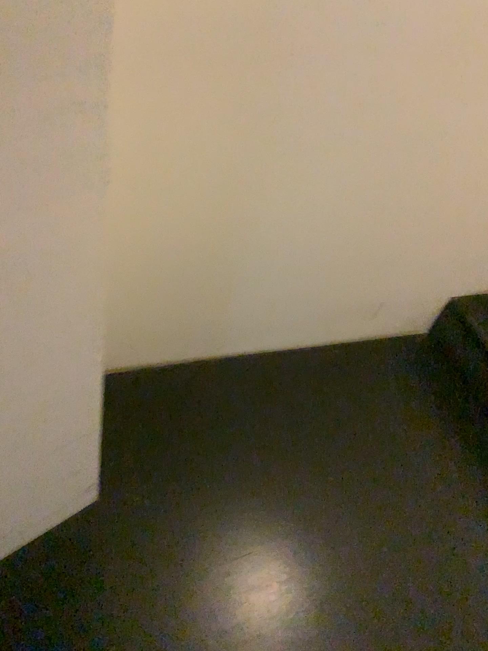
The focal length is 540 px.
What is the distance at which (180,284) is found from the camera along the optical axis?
138 centimetres

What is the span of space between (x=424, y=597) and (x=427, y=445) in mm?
441

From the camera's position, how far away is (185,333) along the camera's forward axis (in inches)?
60.4

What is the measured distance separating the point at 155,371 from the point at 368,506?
69 cm

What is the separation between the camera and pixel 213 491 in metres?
1.36

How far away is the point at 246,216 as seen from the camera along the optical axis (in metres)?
1.27

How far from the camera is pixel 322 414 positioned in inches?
62.8

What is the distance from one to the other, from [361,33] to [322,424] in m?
1.01

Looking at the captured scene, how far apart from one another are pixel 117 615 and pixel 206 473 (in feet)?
1.25

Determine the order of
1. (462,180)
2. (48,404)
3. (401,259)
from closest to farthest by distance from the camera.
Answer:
(48,404), (462,180), (401,259)

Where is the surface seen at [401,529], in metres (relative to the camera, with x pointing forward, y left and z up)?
(1.39, -0.41, -0.54)

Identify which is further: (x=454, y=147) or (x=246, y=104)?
(x=454, y=147)

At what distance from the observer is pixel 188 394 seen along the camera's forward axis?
5.07 feet

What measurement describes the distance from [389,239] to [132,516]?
0.97m

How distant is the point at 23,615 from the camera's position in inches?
43.7

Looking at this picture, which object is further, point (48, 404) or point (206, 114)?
point (206, 114)

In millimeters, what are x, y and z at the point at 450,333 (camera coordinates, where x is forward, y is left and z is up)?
(1863, -715, -50)

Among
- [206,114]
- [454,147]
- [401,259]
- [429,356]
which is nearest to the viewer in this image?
[206,114]

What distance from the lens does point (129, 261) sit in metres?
1.25

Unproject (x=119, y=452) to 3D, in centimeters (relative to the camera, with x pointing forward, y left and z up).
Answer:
(138, 32, -34)

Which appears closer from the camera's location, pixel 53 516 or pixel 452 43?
pixel 452 43

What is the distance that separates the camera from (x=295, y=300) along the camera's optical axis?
1.56 meters

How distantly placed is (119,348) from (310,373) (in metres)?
0.60
